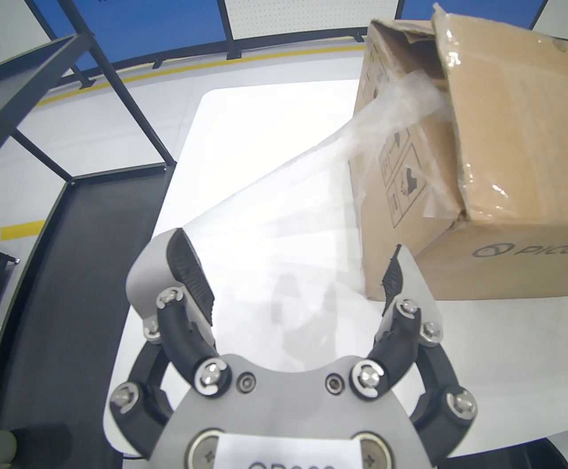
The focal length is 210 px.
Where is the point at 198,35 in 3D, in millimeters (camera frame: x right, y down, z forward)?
(-761, -1651, 1648)

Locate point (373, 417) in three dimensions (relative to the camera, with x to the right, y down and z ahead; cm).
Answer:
(2.2, 4.8, 5.3)

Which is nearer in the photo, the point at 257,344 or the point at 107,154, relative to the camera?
the point at 257,344

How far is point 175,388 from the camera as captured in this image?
0.642 feet

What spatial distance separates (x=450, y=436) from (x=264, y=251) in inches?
8.94

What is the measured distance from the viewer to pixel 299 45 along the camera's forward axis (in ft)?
5.99

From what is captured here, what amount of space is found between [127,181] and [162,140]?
2.876 ft

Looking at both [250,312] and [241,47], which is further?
[241,47]

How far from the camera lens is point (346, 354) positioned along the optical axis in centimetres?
20.5

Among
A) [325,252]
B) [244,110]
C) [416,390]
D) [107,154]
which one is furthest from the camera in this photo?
[107,154]

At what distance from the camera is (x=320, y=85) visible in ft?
1.42

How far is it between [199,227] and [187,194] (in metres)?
0.07

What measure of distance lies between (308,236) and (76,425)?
543mm

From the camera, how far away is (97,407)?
35.2 cm

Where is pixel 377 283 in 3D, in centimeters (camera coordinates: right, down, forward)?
(8.2, 4.5, 19.5)

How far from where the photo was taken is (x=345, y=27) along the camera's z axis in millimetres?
1712

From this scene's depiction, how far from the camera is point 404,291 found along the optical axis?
92 mm

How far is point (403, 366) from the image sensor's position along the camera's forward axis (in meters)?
0.07

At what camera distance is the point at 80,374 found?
37.9 cm

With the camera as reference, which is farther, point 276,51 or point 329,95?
point 276,51

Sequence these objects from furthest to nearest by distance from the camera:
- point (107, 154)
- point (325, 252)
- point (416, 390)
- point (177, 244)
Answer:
point (107, 154), point (325, 252), point (416, 390), point (177, 244)

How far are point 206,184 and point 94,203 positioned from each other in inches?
20.33

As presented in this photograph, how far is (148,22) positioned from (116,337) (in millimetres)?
2299
